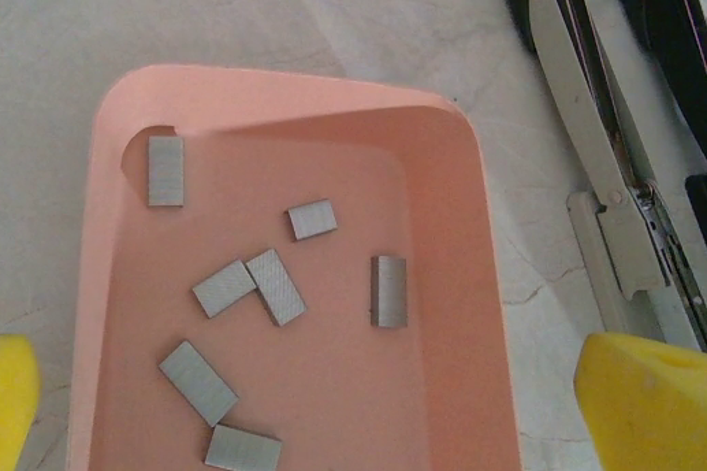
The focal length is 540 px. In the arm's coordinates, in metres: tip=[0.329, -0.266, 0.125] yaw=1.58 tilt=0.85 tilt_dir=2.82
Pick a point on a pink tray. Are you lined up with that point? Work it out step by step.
Pink tray: at (369, 405)
Going straight down, the gripper lands at: (205, 358)
Gap right in the image ~ 0.063 m
Gap up in the image ~ -0.017 m
Image right, in the arm's axes = (cos(yaw), sin(yaw)) = (cos(1.58), sin(1.58)) = (-0.009, 1.000)
Image up, in the arm's axes = (-sin(yaw), cos(yaw)) = (-1.000, -0.009)
Move = gap right * image right + gap up * image up = 0.063 * (-0.009, 1.000) + (-0.017) * (-1.000, -0.009) = (0.016, 0.063) m
Target = tip + move = (0.329, -0.266) + (0.016, 0.063) = (0.345, -0.203) m
Length of the move = sqrt(0.016**2 + 0.063**2) = 0.065 m
Lined up (within 0.02 m)? 0.065 >= 0.02, so no
